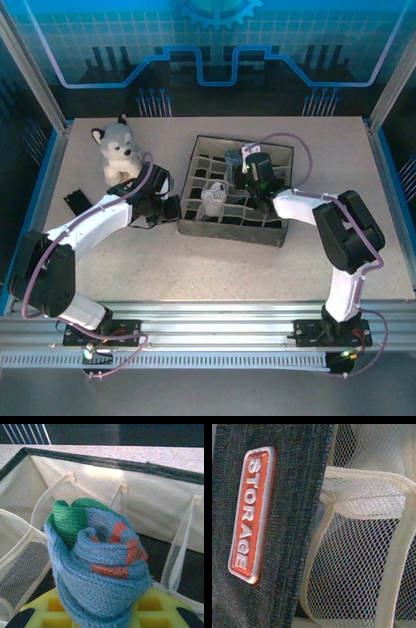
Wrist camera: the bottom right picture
What's the distance to the spot at pixel (288, 523) from the camera position? No need to be exact. Answer in a sentence. -> Measured from the camera, the spot at pixel (288, 523) is 3 in away.
What's the distance to the spot at pixel (367, 450) from the camera position? No need to be exact. Answer in a sentence. -> Measured from the camera, the spot at pixel (367, 450) is 6 in away.
What's the distance to the spot at pixel (337, 509) from the camera position? No need to be exact. Answer in a sentence. -> Measured from the camera, the spot at pixel (337, 509) is 7 in away.
What's the distance to the spot at pixel (255, 596) from the camera position? No need to be exact. Answer in a sentence. -> Measured from the camera, the spot at pixel (255, 596) is 4 in away.
